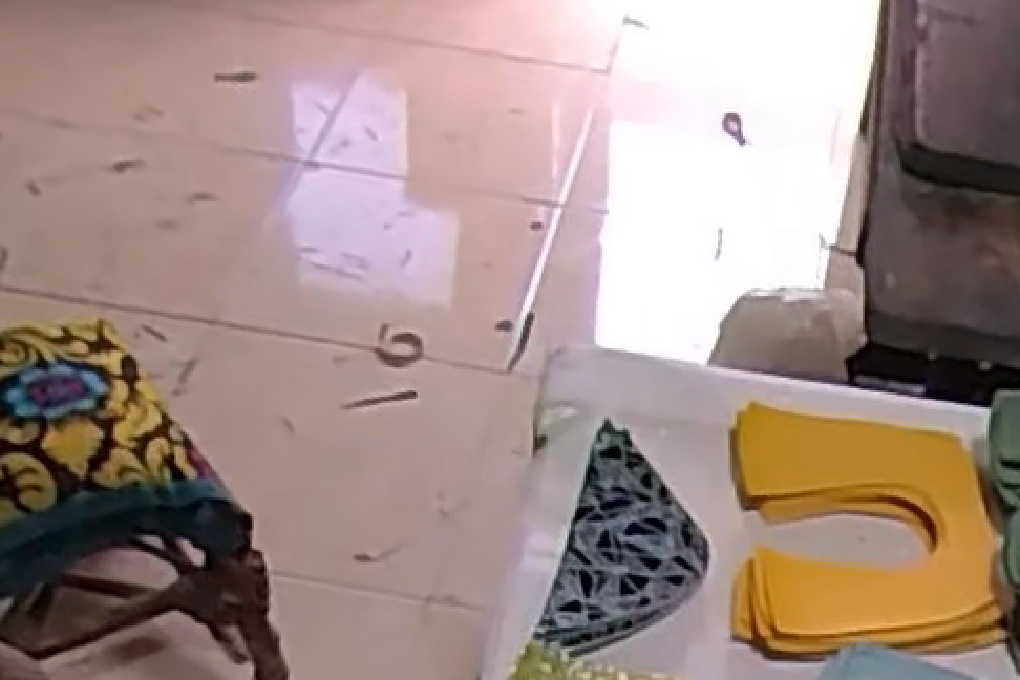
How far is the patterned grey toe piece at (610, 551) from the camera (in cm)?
77.9
